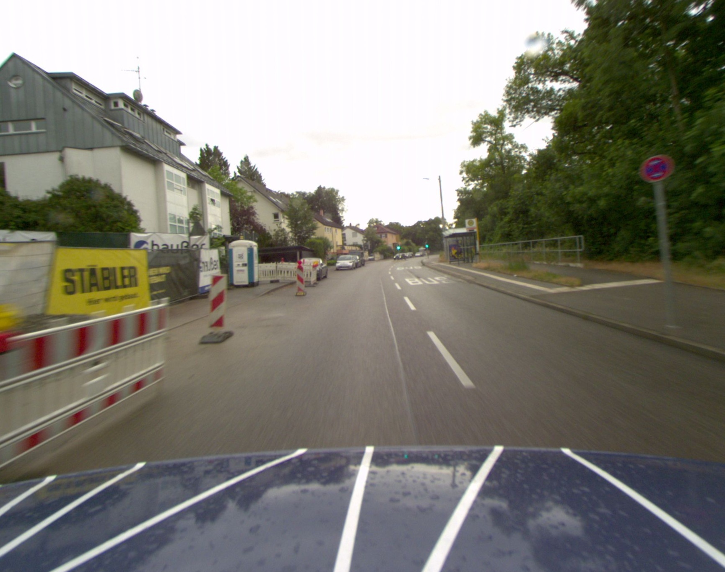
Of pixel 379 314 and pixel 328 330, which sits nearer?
pixel 328 330

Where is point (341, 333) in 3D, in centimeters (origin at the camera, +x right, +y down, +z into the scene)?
(-46, 99, 824)

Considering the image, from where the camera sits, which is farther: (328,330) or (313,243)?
(313,243)

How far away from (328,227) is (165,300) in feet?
218

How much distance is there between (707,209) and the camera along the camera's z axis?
1186cm

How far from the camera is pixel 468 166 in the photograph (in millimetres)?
45707

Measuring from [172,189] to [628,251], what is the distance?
26.4 m

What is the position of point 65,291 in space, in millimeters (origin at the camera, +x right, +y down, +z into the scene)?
(-6489, 100, 8509)

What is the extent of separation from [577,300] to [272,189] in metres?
56.8

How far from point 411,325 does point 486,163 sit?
140 ft

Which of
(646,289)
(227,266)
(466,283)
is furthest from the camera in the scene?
(227,266)

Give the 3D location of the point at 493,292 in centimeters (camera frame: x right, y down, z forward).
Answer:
(484, 21, 1405)

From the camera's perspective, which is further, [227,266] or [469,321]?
[227,266]

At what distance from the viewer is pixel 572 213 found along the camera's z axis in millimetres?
19671

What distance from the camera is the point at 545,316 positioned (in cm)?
903

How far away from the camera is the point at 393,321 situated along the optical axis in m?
9.33

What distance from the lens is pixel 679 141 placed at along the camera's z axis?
11543 mm

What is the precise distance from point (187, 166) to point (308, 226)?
18.9m

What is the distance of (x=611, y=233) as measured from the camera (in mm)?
17412

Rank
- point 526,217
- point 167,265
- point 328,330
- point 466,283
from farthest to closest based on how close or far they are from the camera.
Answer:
point 526,217
point 466,283
point 167,265
point 328,330

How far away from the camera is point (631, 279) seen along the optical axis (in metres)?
12.7

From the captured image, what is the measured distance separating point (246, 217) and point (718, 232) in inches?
1418

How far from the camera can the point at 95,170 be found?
21293 millimetres
